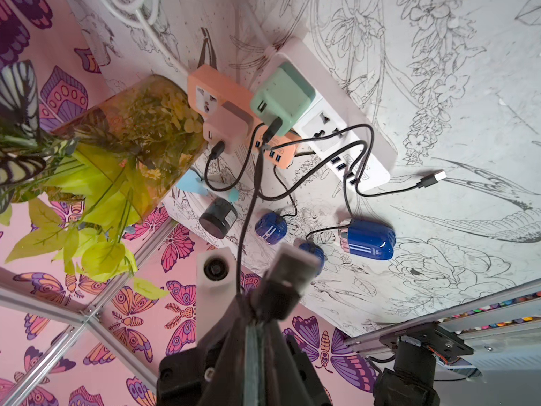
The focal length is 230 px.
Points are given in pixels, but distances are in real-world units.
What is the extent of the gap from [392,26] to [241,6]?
138 mm

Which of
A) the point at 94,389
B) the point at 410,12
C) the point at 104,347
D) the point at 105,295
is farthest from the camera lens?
the point at 105,295

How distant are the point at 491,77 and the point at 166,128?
1.122 feet

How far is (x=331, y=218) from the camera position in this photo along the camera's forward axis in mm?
381

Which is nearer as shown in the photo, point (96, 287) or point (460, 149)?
point (460, 149)

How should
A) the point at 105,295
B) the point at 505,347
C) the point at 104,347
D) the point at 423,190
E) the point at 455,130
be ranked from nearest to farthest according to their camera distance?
the point at 455,130 → the point at 423,190 → the point at 505,347 → the point at 104,347 → the point at 105,295

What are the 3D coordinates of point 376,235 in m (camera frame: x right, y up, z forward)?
(0.136, -0.039, 0.319)

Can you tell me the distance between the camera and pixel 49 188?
30.9 centimetres

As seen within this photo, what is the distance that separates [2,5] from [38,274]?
517 mm

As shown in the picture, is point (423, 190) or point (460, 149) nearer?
point (460, 149)

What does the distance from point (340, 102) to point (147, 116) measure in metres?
0.25

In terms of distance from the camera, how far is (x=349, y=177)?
10.39 inches

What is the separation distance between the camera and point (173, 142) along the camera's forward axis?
335 millimetres

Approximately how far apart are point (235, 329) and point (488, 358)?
0.54m

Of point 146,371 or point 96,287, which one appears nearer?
point 146,371

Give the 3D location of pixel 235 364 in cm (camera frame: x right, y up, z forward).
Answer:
(-1.0, -4.4, 6.9)

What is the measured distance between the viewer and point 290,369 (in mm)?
68

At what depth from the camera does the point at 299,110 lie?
196 mm

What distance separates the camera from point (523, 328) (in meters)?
0.34

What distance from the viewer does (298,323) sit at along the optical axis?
80.8cm

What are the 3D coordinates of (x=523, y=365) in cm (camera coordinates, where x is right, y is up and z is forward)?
(37.7, -22.7, 38.9)

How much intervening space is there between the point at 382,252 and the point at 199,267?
0.24m

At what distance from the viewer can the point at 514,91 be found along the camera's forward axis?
0.588ft
